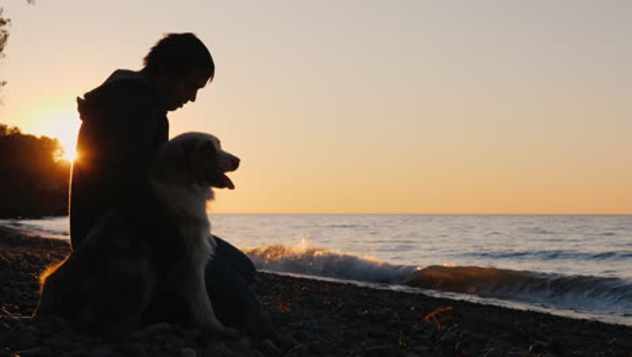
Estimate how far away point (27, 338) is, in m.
3.480
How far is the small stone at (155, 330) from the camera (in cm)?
397.9
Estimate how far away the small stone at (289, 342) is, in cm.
460.5
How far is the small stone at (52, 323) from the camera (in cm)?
367.6
